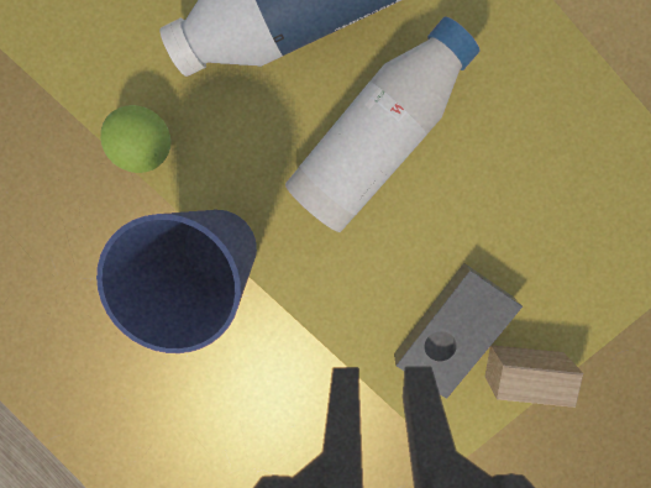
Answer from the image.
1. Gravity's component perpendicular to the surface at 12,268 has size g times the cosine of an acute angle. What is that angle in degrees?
0
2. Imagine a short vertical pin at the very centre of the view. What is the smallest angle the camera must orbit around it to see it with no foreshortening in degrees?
78
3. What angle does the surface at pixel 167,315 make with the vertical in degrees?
7
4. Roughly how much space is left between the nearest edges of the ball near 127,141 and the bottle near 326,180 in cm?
8.0
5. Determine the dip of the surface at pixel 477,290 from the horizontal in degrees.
0
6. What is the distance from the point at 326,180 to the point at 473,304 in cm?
13.4
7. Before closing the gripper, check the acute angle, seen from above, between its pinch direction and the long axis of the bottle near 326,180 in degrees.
48
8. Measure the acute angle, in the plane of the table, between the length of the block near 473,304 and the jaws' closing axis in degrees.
55
